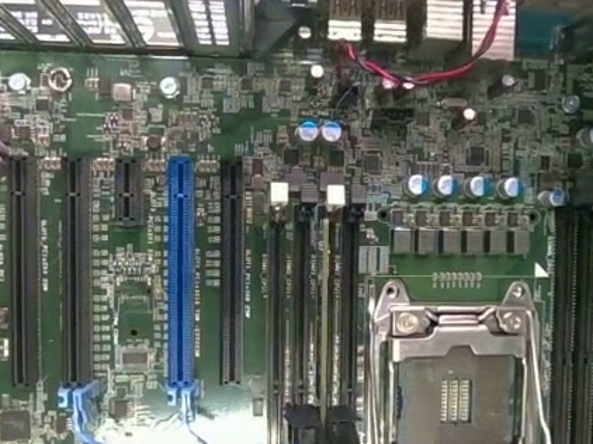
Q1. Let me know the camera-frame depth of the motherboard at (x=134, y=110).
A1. 225 mm.

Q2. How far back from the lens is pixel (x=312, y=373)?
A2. 227 mm.

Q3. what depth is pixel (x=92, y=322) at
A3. 221 mm.

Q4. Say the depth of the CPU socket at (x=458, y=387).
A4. 231 mm.

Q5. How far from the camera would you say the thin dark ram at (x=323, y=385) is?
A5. 227 mm.

